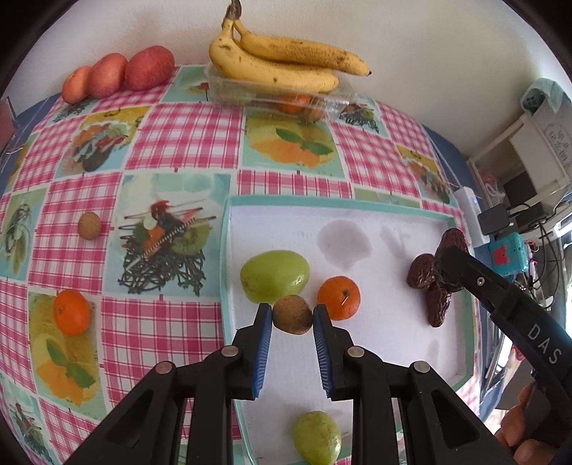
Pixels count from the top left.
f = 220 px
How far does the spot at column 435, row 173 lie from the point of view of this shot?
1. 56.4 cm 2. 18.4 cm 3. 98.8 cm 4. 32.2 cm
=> 4. 32.2 cm
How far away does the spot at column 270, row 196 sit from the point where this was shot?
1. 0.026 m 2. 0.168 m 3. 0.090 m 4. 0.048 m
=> 2. 0.168 m
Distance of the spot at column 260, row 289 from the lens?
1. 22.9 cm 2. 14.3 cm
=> 2. 14.3 cm
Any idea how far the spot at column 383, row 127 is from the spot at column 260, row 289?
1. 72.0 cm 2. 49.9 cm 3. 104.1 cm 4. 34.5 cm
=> 4. 34.5 cm
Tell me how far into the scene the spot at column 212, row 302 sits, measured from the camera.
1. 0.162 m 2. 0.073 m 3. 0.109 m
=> 1. 0.162 m
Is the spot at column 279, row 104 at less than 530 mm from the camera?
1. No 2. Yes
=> 2. Yes
